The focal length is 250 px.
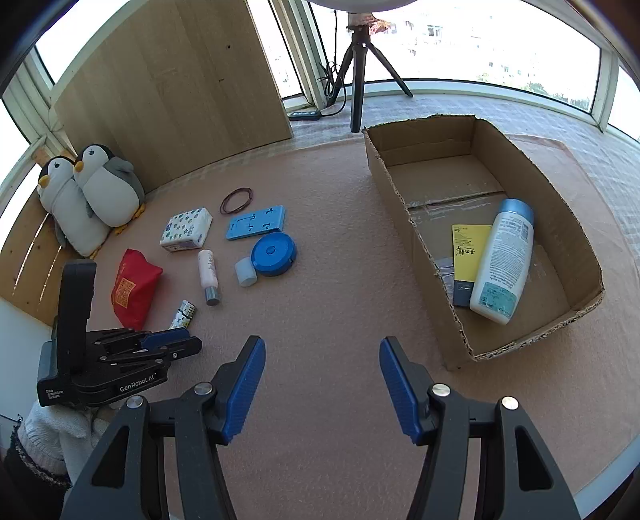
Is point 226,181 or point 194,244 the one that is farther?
point 226,181

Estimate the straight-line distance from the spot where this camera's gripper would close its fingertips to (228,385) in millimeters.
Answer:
62

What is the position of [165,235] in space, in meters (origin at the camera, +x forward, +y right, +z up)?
(0.306, -0.228, 0.062)

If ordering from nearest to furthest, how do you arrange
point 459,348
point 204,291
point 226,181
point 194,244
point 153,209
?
point 459,348
point 204,291
point 194,244
point 226,181
point 153,209

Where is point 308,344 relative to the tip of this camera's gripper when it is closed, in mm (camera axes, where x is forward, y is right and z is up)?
(84, -12, -23)

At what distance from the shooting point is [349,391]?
18.6 cm

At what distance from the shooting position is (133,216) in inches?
16.47

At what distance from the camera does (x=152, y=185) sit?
45.1cm

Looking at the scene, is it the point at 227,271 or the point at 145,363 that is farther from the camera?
the point at 227,271

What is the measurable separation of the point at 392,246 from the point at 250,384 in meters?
0.19

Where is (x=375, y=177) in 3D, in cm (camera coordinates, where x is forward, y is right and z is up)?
(26.6, 6.3, 11.6)

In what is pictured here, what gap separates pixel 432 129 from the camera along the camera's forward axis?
9.54 inches

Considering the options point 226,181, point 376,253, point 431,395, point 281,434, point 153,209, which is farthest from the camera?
point 153,209

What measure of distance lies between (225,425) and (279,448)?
0.15 metres

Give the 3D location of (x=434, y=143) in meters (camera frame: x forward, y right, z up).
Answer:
(0.259, 0.144, 0.171)

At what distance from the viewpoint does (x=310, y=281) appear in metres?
0.24

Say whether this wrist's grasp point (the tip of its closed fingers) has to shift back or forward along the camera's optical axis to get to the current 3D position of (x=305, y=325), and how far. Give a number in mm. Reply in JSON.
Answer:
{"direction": "forward", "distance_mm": 94}

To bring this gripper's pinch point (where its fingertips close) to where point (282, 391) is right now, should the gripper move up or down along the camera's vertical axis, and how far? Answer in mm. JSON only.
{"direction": "down", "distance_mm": 63}

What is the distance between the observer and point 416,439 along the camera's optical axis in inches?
2.40

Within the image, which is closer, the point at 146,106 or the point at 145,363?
the point at 145,363

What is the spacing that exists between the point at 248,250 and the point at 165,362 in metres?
0.16

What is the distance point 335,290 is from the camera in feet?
0.76

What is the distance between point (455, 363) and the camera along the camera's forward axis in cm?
14.8

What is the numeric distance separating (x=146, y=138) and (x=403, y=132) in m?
0.49

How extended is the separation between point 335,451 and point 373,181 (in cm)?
29.3

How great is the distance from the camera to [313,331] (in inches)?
8.60

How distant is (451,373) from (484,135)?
0.936 ft
